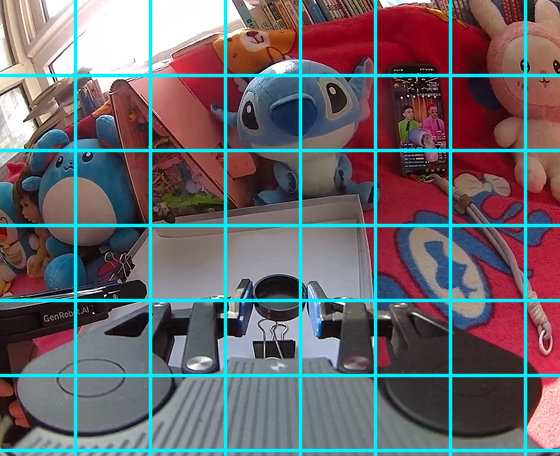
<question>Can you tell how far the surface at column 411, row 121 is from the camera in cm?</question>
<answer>32.4 centimeters</answer>
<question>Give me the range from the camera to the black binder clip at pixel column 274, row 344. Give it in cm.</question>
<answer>20.0 centimeters</answer>
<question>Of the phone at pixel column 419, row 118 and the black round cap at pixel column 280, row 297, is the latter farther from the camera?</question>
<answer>No</answer>
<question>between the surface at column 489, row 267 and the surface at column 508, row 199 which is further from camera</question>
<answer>The surface at column 508, row 199</answer>
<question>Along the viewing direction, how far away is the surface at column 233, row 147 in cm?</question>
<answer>34.9 centimeters</answer>
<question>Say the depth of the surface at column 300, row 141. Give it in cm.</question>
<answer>27.4 centimeters</answer>
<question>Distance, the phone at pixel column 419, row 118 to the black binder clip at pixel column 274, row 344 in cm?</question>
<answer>33.8 centimeters</answer>
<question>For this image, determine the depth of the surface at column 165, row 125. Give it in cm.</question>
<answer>27.9 centimeters</answer>
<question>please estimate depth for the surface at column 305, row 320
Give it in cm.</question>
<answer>22.6 centimeters</answer>
